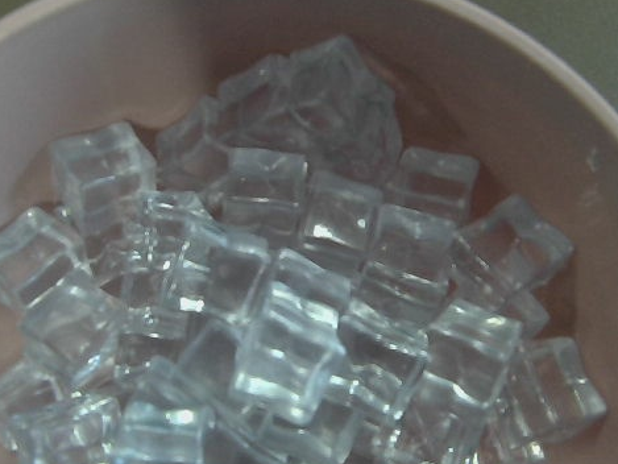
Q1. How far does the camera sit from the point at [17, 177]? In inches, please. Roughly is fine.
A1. Somewhere near 7 inches.

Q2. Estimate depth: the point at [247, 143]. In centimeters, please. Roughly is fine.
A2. Roughly 17 centimeters from the viewpoint.

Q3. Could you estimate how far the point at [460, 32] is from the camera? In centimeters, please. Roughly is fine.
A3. That's 13 centimeters.

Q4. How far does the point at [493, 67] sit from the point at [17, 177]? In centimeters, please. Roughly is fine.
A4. 13 centimeters

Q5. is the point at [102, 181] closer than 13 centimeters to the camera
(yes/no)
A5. No.

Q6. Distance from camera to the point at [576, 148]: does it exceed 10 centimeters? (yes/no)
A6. Yes.

